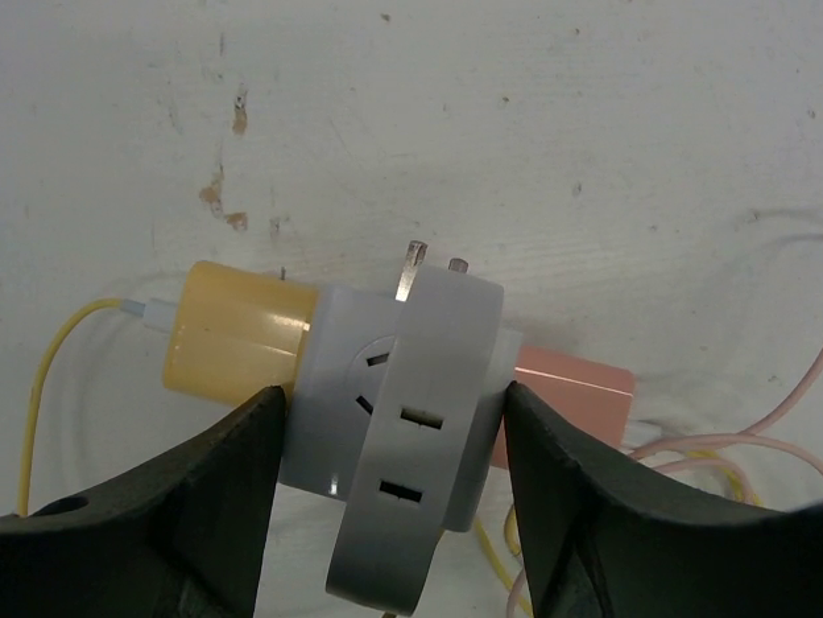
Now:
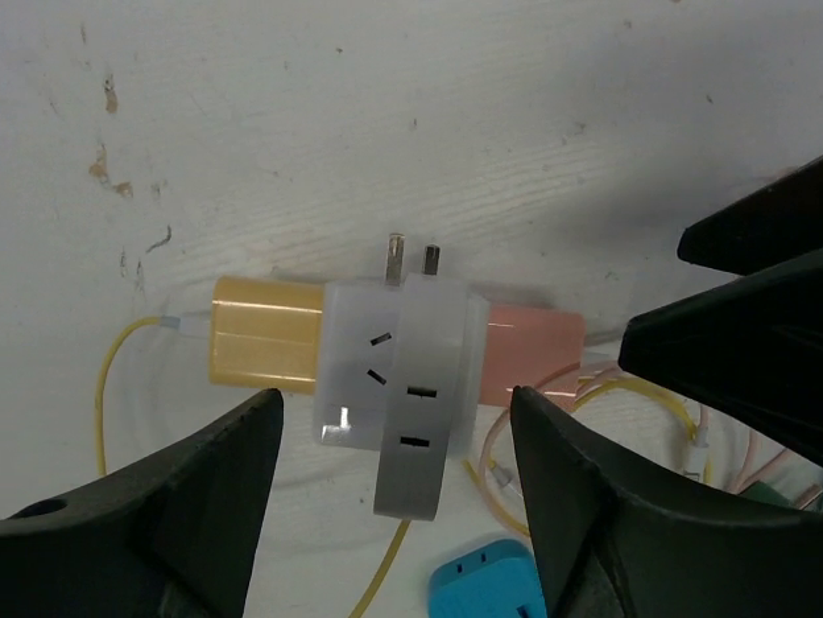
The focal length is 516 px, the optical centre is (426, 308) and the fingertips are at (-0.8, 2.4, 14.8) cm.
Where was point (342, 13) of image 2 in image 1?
[511, 61]
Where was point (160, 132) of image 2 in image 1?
[290, 161]
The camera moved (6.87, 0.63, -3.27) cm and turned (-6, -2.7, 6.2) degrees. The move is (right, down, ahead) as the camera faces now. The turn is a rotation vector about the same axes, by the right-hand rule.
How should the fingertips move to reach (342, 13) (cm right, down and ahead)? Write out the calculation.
Same point in image 1: (511, 61)
Lens distortion: small
Corrected for the turn = (511, 61) rotated by (6, 2.7, -6.2) degrees = (510, -21)
Shift in x = 510 − 342 = 168 px
Pixels from centre = 510 − 426 = 84 px
Depth = (focal length × move right − pixels from centre × move ahead) / shift = (516 × 6.87 − 84 × (-3.27)) / 168 = (3544.92 − (-274.68)) / 168 = 3819.6 / 168 = 22.7 cm
Right of the camera ≈ -3.8 cm
Down from the camera ≈ -13.1 cm
From the fingertips = (right, down, depth) − fingertips = (-3.8, -13.1, 22.7) − (-0.8, 2.4, 14.8) = (-3.0, -15.5, 7.9) cm
Would closing now pinch that exact spot? no
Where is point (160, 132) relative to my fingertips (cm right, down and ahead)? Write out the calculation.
Same point in image 1: (290, 161)
Lens distortion: small
Corrected for the turn = (290, 161) rotated by (6, 2.7, -6.2) degrees = (293, 118)
Shift in x = 293 − 160 = 133 px
Pixels from centre = 293 − 426 = -133 px
Depth = (focal length × move right − pixels from centre × move ahead) / shift = (516 × 6.87 − (-133) × (-3.27)) / 133 = (3544.92 − 434.91) / 133 = 3110.01 / 133 = 23.4 cm
Right of the camera ≈ -12.3 cm
Down from the camera ≈ -8.0 cm
From the fingertips = (right, down, depth) − fingertips = (-12.3, -8.0, 23.4) − (-0.8, 2.4, 14.8) = (-11.5, -10.4, 8.6) cm
Would closing now pinch that exact spot? no
